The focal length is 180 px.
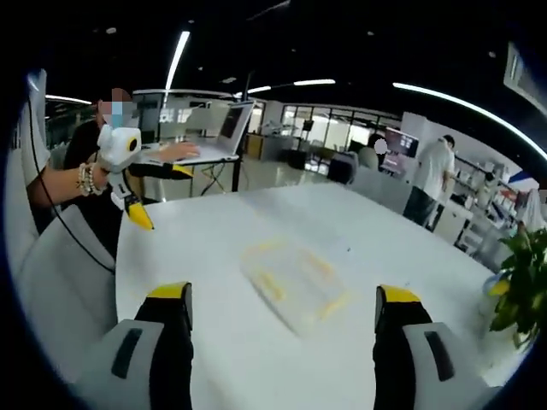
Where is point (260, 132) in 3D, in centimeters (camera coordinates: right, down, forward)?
(-66.4, -237.2, 532.5)

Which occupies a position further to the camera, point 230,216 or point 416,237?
point 416,237

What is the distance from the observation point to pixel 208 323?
0.238m

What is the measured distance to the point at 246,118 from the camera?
672 millimetres

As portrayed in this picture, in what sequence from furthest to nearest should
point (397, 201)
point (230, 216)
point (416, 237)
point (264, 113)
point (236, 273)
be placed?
1. point (264, 113)
2. point (397, 201)
3. point (416, 237)
4. point (230, 216)
5. point (236, 273)

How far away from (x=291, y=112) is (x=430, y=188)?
509.6 centimetres

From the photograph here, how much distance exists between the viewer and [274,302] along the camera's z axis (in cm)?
30.8

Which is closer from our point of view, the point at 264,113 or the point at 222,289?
the point at 222,289

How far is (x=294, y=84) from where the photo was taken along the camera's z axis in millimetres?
4635

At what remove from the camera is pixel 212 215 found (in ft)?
1.824

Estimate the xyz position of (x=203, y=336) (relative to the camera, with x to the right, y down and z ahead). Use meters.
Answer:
(-0.122, 0.202, 0.212)

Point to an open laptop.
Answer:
(238, 126)

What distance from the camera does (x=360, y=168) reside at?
1.306 metres

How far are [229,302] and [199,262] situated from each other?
126 millimetres

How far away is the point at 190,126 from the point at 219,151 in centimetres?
511.2

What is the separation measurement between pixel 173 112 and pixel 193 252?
5836 mm

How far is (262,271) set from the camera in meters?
0.380

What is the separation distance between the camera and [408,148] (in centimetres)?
249.3
